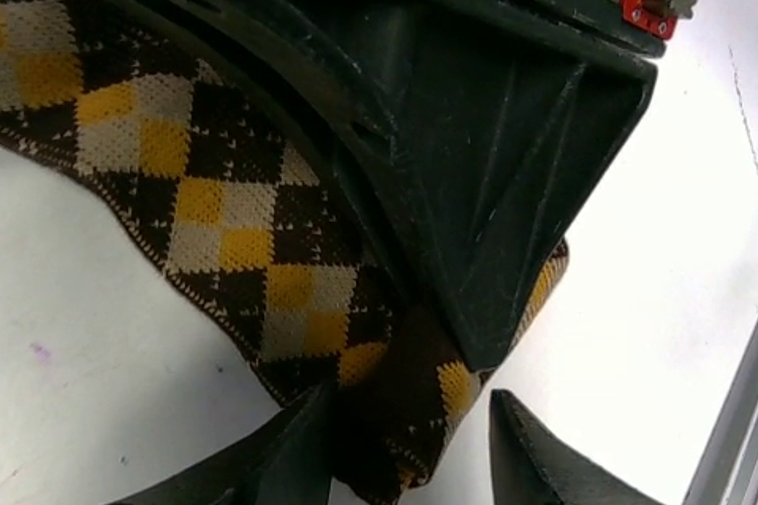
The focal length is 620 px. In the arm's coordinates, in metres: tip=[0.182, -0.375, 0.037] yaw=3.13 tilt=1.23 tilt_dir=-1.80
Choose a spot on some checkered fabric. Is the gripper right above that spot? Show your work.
Checkered fabric: pixel (43, 68)
Going straight down, the gripper lands at: (411, 400)
Offset right in the image ≈ -0.088 m
Offset up in the image ≈ 0.067 m
Image right, in the arm's axes = (cos(yaw), sin(yaw)) = (cos(3.13), sin(3.13)) = (-1.000, 0.012)
Image up, in the arm's axes = (-sin(yaw), cos(yaw)) = (-0.012, -1.000)
Move = offset right × image right + offset up × image up = -0.088 × (-1.000, 0.012) + 0.067 × (-0.012, -1.000) = (0.087, -0.068) m
New position = tip + move = (0.182, -0.375) + (0.087, -0.068) = (0.269, -0.443) m
Length of the move = √(0.087² + (-0.068)²) = 0.110 m
Lined up (within 0.02 m)? 0.110 ≥ 0.02, so no
